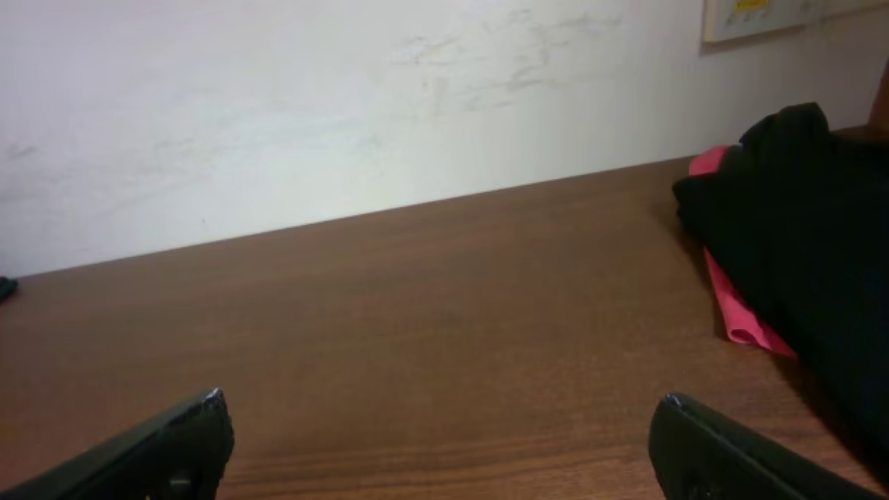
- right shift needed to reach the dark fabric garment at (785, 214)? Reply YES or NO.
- YES
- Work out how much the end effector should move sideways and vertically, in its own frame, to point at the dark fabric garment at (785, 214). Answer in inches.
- right by 11.2 inches and down by 2.2 inches
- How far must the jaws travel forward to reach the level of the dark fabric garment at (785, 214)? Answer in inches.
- 10.9 inches
